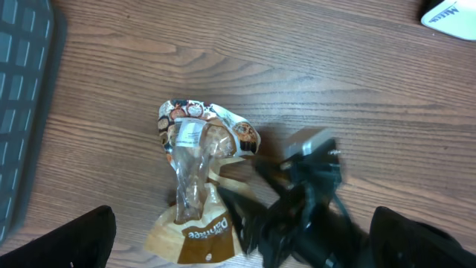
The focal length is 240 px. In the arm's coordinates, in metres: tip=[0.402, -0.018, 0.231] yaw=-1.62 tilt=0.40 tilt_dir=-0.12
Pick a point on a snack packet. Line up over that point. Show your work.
Snack packet: at (227, 138)
Going straight down, the gripper lands at: (233, 152)
Error right in the picture ≈ -0.008 m
Error up in the picture ≈ 0.019 m
Picture right, in the arm's axes = (cos(yaw), sin(yaw)) = (cos(-1.62), sin(-1.62)) = (-0.049, -0.999)
Picture up, in the arm's axes = (-sin(yaw), cos(yaw)) = (0.999, -0.049)
Move = error right · picture right + error up · picture up = -0.008 · (-0.049, -0.999) + 0.019 · (0.999, -0.049) = (0.019, 0.007) m
New position = tip + move = (0.402, -0.018) + (0.019, 0.007) = (0.421, -0.011) m
Length of the move = √(0.019² + 0.007²) = 0.02025 m
Lined up already (within 0.02 m)? 0.02025 ≥ 0.02, so no
